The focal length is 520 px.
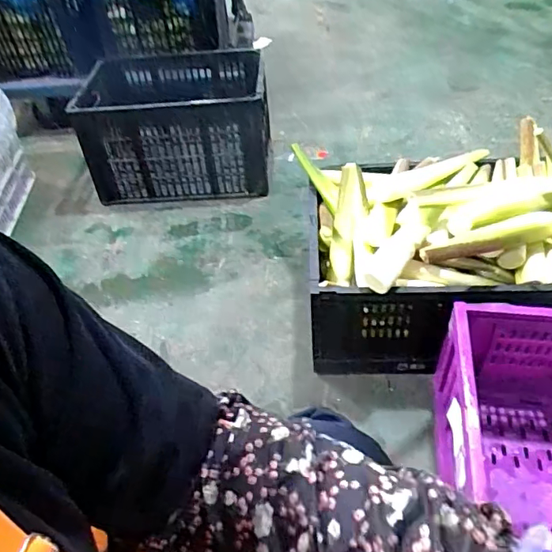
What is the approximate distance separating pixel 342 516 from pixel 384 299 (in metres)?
0.591

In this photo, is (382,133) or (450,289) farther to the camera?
(382,133)

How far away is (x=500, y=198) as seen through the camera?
87.8 cm

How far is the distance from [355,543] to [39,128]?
1.972 m

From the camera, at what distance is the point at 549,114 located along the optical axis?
168.7 centimetres

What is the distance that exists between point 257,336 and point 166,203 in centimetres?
58.4

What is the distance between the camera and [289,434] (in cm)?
33.3

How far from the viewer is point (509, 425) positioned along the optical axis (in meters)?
0.878

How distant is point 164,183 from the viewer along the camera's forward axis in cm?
149.3

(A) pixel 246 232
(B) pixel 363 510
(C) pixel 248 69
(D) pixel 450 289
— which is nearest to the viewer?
(B) pixel 363 510

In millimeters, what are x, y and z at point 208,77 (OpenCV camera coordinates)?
(-220, -645, 1690)

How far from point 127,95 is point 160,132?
1.258 feet

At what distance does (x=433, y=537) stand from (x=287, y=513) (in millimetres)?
86

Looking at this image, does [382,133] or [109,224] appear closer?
[109,224]

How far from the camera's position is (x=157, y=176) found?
57.87 inches

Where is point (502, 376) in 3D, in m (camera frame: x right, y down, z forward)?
(0.381, 0.168, 0.874)

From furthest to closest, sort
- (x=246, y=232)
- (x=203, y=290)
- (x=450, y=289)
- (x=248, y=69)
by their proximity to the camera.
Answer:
(x=248, y=69) > (x=246, y=232) > (x=203, y=290) > (x=450, y=289)

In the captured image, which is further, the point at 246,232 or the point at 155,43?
the point at 155,43

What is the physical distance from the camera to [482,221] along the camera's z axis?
0.815 metres

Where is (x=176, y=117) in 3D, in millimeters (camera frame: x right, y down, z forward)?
(-264, -422, 1380)

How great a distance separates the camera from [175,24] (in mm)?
1616

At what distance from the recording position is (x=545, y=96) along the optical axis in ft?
5.601

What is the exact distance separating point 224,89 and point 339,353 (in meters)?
1.103
